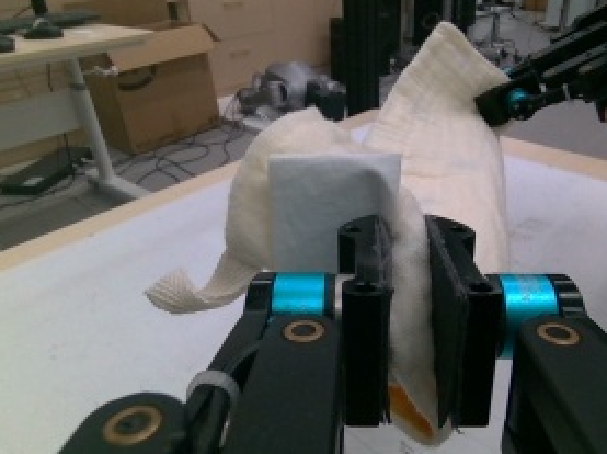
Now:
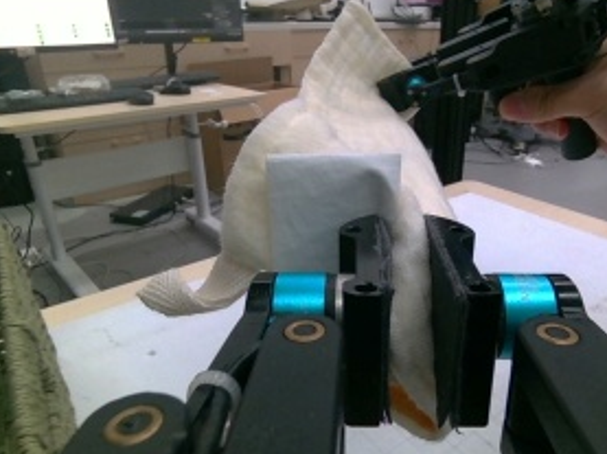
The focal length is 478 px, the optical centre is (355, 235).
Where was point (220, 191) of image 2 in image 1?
[125, 148]
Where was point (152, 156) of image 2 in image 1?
[32, 114]
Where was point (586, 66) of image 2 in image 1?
moved
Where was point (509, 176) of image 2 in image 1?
hidden
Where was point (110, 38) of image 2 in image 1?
out of view
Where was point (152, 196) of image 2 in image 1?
[45, 161]
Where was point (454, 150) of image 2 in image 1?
[368, 81]
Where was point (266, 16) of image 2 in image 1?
out of view
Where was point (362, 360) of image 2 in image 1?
on the gripper
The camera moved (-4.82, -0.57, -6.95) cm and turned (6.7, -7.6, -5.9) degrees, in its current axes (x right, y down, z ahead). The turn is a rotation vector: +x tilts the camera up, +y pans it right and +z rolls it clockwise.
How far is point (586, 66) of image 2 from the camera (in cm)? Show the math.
In image 1: it moved, so can't triangulate
Estimated depth ≈ 27.1 cm
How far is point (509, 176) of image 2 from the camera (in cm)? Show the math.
In image 1: hidden, so can't triangulate
Estimated depth ≈ 298.3 cm
